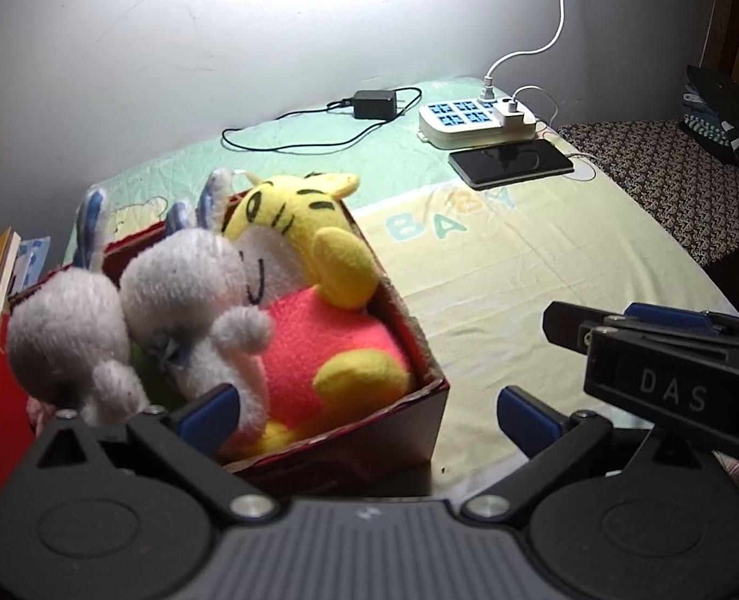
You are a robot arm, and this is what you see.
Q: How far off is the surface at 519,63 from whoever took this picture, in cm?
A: 69.2 centimeters
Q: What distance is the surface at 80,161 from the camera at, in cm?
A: 53.0 centimeters
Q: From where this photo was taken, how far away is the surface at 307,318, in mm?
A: 213 millimeters
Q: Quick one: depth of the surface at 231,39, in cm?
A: 50.1 centimeters
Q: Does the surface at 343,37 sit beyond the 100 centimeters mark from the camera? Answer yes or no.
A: No
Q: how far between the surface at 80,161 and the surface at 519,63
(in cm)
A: 85.9 centimeters
